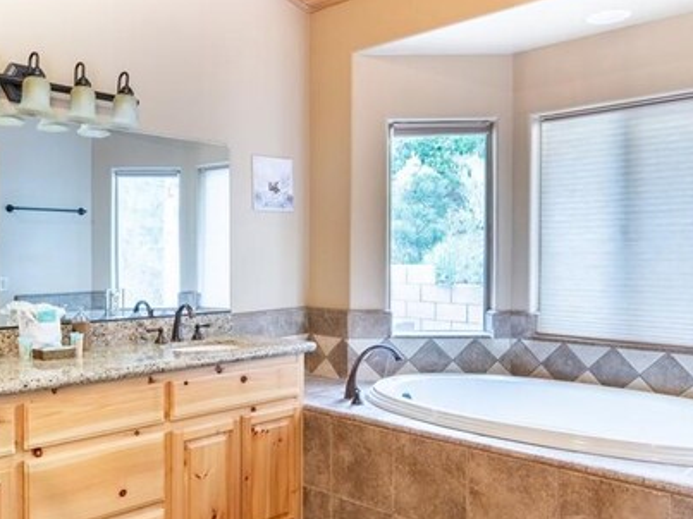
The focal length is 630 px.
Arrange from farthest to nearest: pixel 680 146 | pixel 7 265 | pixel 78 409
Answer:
pixel 680 146 → pixel 7 265 → pixel 78 409

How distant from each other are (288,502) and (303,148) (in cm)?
195

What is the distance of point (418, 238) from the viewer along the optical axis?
3608mm

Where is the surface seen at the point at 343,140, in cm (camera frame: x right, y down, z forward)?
(-3, -67, 357)

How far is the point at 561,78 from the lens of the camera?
3.40 metres

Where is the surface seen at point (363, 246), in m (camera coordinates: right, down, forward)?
(0.09, -0.07, 3.54)

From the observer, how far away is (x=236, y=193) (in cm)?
330

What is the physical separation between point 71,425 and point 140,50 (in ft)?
5.70

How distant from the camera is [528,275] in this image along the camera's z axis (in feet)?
11.5

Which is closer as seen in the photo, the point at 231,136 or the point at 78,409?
the point at 78,409

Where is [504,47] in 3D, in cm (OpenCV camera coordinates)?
(82, -112, 342)

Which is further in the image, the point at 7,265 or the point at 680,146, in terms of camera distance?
the point at 680,146

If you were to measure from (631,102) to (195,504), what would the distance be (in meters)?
2.74

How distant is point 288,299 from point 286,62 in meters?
1.34

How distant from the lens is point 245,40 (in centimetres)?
333

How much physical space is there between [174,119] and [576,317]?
229 centimetres

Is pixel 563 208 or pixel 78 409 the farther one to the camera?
pixel 563 208

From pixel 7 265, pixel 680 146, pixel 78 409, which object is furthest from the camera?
pixel 680 146

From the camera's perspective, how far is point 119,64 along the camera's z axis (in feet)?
9.09

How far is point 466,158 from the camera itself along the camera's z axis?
142 inches

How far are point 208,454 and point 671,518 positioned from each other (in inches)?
61.8

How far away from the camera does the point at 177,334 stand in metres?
2.93

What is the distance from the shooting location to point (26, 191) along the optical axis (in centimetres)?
247
